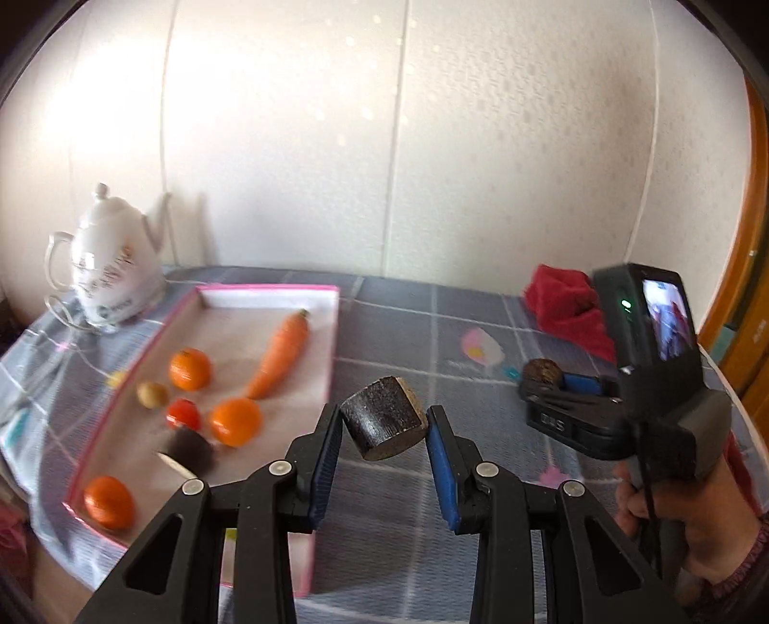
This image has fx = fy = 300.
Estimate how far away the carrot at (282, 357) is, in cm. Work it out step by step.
True size ≈ 2.9 cm
Edge pixels: (267, 348), (295, 365)
Apparent size = √((295 − 267)² + (365 − 348)²) = 33 px
Depth = focal length × true size ÷ apparent size = 300 × 2.9 ÷ 33 = 26.4 cm
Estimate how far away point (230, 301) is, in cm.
32.8
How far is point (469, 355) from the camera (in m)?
0.300
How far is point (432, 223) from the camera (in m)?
0.379
